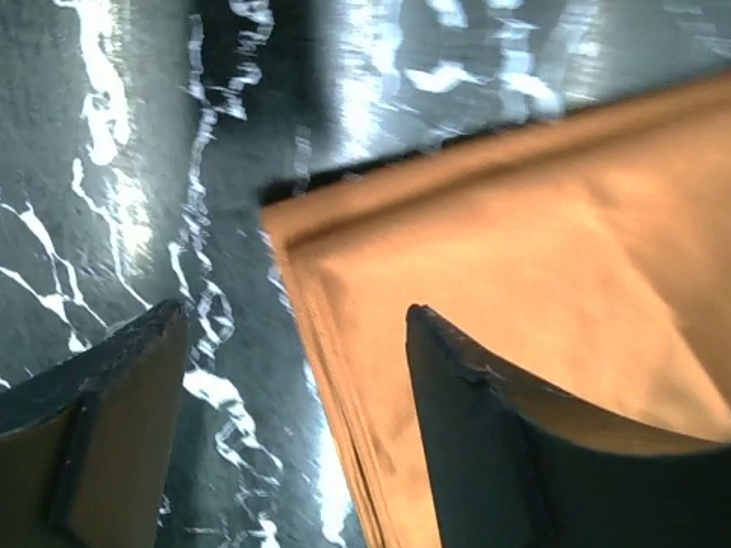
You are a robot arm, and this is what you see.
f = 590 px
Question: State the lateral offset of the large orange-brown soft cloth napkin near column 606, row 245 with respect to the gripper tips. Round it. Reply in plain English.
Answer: The lateral offset of the large orange-brown soft cloth napkin from the gripper fingertips is 12 cm to the right.

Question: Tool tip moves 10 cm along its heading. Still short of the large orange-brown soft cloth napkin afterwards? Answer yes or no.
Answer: no

